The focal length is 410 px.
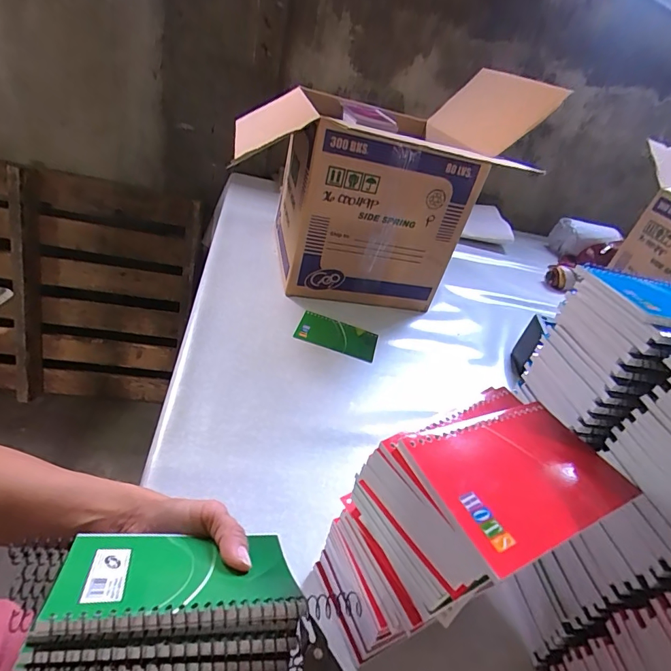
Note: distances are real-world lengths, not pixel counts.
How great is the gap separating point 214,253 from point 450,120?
1.728 ft

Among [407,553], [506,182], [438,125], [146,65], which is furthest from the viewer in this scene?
[506,182]

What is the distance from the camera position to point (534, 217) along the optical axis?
4.835 feet

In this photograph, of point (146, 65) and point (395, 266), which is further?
point (146, 65)

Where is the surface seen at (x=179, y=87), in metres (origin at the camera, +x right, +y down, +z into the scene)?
(-0.418, -0.667, 1.115)

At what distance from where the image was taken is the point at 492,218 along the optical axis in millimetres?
1189

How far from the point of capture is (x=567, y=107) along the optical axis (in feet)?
3.729

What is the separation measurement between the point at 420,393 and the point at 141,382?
1.146 m

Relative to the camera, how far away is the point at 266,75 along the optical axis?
42.24 inches

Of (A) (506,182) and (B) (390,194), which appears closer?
(B) (390,194)

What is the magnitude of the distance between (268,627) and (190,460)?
23.5cm

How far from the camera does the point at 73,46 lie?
41.93 inches

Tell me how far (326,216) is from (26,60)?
1.035 metres

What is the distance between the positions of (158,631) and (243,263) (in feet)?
2.142

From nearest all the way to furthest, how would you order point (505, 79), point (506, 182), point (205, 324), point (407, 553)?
point (407, 553) → point (205, 324) → point (505, 79) → point (506, 182)

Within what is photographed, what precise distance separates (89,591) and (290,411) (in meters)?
0.308

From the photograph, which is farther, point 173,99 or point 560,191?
point 560,191

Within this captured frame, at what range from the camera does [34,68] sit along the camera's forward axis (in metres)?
1.082

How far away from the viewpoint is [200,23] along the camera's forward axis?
1.021 metres

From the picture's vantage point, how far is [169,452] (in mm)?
430

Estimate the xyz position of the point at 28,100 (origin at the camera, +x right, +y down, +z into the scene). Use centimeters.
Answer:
(-83.0, -63.5, 112.1)

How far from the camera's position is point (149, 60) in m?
1.088

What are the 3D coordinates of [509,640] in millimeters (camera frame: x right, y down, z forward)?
(152, 266, 363)
